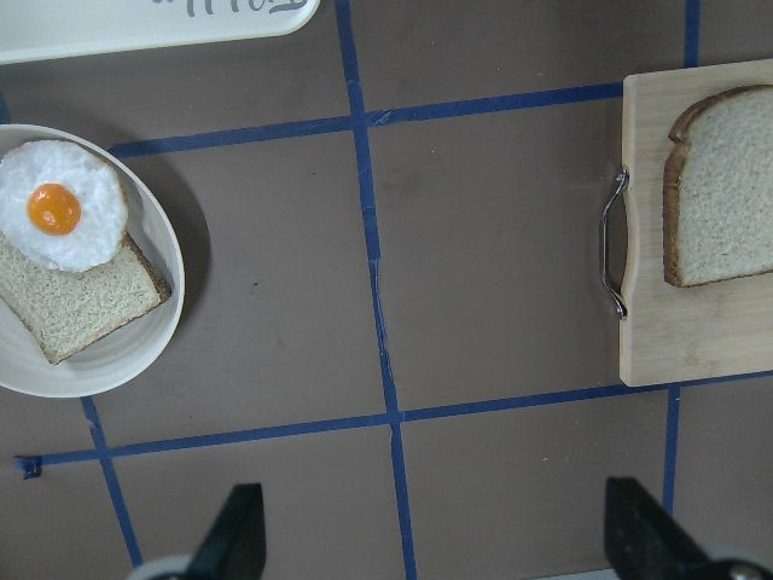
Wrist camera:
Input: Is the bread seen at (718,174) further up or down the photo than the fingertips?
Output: Up.
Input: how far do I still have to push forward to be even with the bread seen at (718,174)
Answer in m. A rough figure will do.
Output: 0.25 meters.
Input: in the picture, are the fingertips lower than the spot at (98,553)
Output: No.
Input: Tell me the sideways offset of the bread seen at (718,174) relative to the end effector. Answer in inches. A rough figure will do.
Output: 9 inches right.
